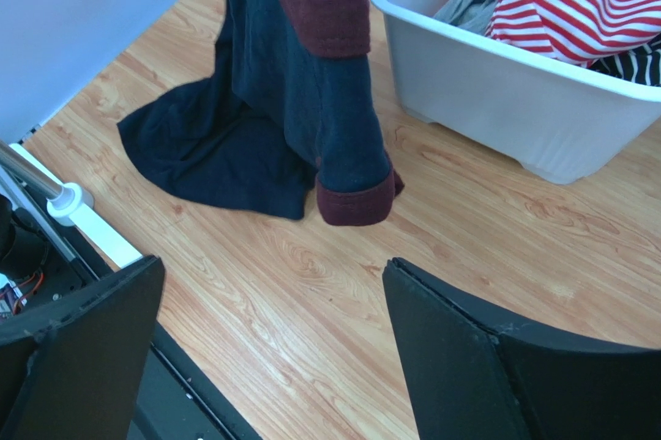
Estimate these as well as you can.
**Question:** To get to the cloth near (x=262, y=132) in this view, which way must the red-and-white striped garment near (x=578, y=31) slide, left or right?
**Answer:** Left.

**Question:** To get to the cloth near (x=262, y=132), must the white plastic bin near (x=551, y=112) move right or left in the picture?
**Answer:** Left.

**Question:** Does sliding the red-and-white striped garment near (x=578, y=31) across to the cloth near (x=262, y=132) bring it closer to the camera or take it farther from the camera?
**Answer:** Farther.

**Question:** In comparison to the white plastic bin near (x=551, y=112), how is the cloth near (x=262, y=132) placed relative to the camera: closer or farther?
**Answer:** Farther.

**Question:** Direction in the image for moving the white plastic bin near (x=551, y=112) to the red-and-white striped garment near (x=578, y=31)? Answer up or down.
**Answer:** Up.

